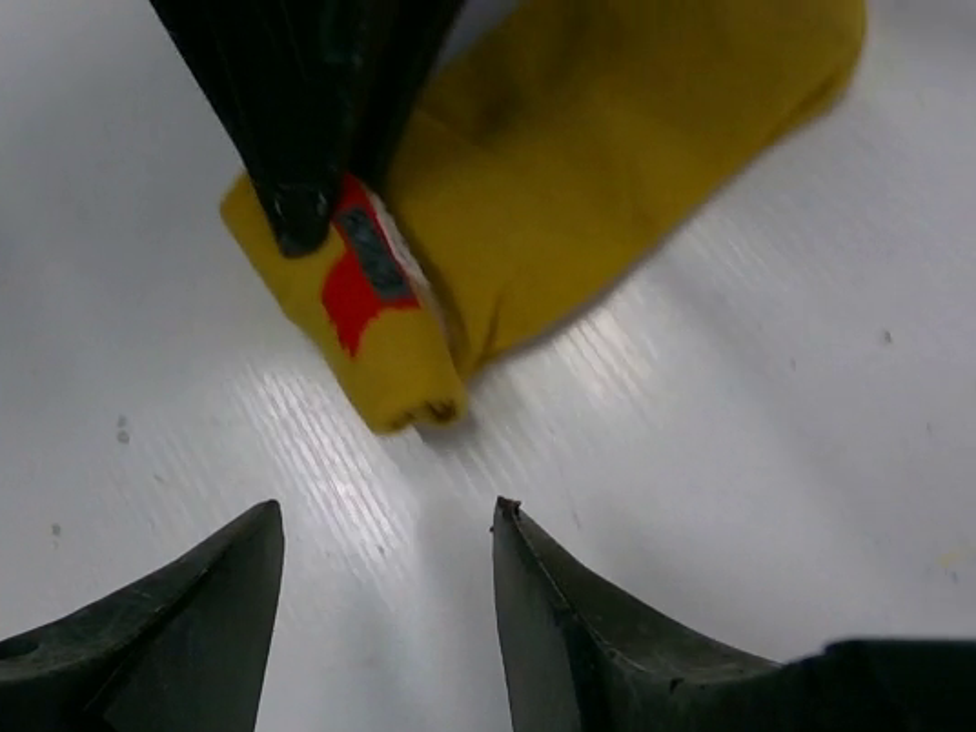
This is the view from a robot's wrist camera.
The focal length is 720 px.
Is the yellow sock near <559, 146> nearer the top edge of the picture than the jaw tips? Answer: Yes.
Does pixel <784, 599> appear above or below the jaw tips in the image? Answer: Below.
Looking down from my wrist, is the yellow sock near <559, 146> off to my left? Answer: No.
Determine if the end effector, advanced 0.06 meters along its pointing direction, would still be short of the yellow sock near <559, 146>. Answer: Yes.
